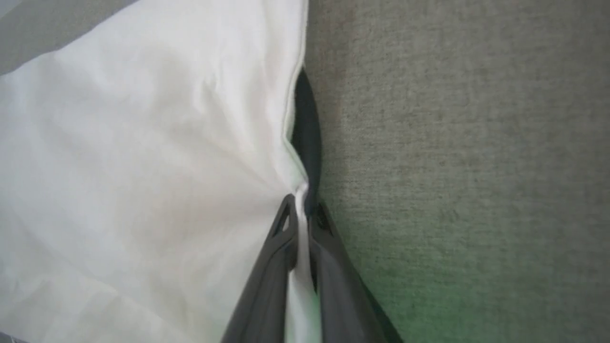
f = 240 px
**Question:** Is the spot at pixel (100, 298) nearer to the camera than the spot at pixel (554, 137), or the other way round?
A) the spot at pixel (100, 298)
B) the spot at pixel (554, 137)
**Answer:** B

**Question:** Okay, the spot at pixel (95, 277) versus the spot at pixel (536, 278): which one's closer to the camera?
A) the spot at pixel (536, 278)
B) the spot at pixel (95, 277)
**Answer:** A

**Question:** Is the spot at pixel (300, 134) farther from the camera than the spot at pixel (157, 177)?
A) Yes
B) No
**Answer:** B

